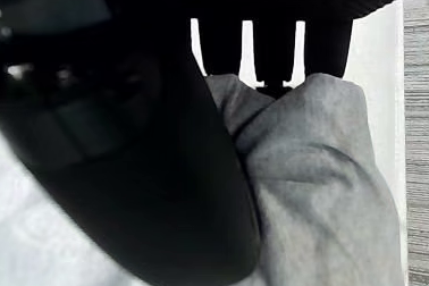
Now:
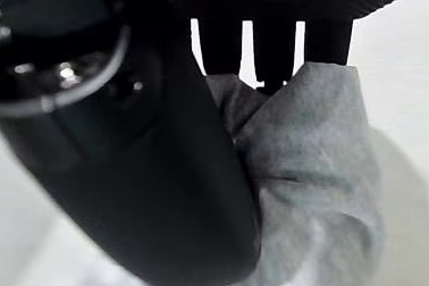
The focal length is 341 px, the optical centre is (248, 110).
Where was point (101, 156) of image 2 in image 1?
on the gripper
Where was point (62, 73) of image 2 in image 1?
moved
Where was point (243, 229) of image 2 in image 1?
on the gripper
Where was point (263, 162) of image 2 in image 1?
moved
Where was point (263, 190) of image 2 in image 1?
moved
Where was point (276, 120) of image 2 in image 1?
moved
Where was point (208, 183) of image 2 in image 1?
on the gripper
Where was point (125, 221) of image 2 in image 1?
on the gripper
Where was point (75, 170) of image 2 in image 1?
on the gripper
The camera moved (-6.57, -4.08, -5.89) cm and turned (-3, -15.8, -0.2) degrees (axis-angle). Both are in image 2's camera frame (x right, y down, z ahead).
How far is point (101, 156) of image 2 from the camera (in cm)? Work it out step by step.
Same point in image 1: it moves with the camera, so can't triangulate
Depth by eye ~ 6.3 cm
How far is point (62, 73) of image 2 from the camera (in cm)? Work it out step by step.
Same point in image 1: it moved, so can't triangulate
Depth by eye ~ 5.9 cm
